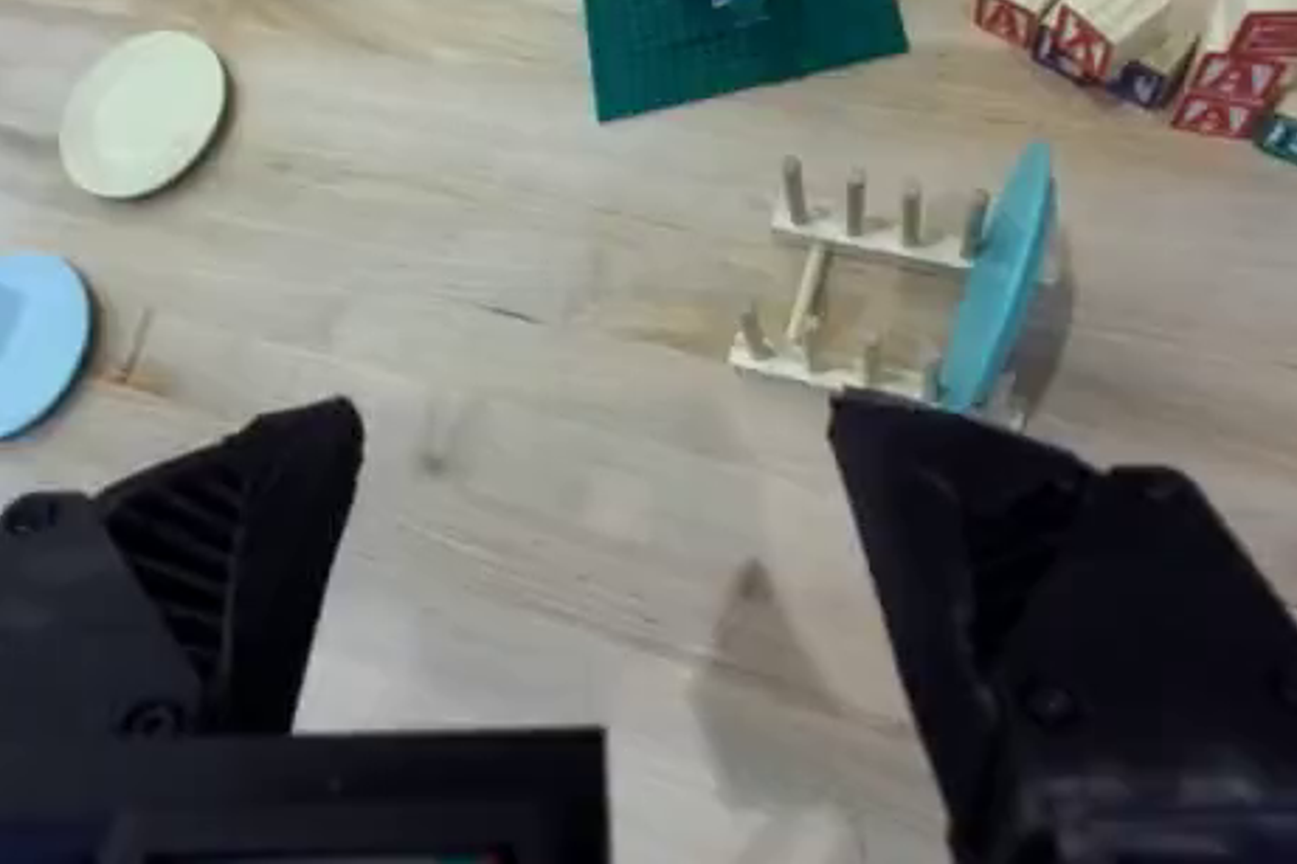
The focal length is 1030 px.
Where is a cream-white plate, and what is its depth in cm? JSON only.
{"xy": [147, 102], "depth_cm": 63.1}
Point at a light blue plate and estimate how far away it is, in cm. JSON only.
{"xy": [9, 327], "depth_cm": 60.1}
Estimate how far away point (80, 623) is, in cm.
12.4
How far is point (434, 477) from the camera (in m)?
0.502
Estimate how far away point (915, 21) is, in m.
0.513
